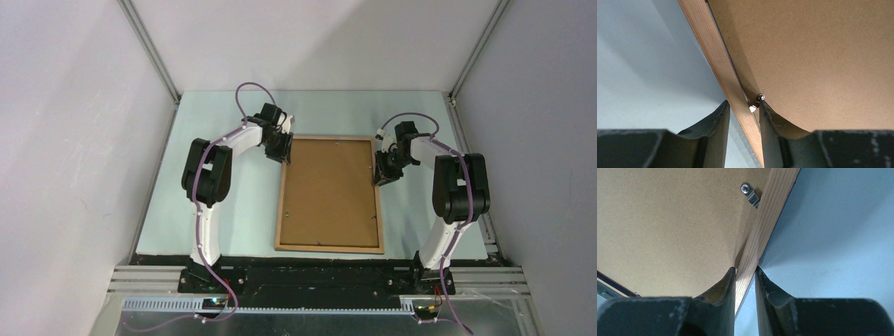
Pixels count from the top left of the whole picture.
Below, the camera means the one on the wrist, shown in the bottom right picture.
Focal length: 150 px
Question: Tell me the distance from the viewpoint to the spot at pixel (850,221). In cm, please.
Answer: Around 10.1cm.

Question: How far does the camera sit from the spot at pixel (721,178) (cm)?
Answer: The camera is 11.8cm from the spot at pixel (721,178).

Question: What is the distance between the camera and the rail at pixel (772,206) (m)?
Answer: That's 0.109m.

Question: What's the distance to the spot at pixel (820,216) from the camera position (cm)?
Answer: That's 10.7cm.

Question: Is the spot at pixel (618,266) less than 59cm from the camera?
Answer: Yes.

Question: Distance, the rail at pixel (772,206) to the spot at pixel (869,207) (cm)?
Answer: 6.0cm or so.

